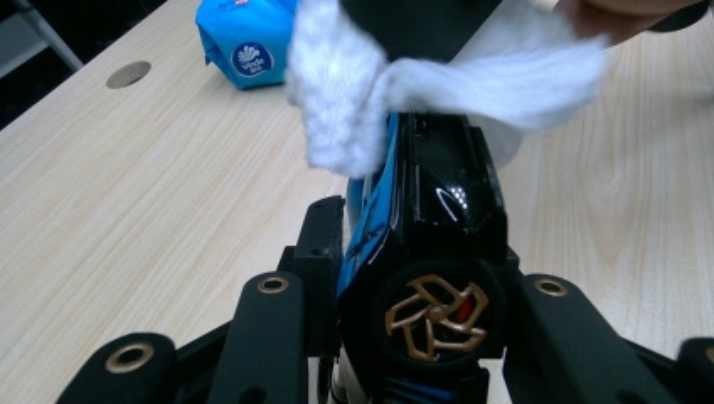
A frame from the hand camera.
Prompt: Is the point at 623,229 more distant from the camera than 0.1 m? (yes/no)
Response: Yes

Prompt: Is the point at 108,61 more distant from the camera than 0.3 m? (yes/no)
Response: Yes

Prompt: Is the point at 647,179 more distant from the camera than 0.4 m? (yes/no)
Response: No

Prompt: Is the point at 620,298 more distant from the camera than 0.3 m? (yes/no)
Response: No

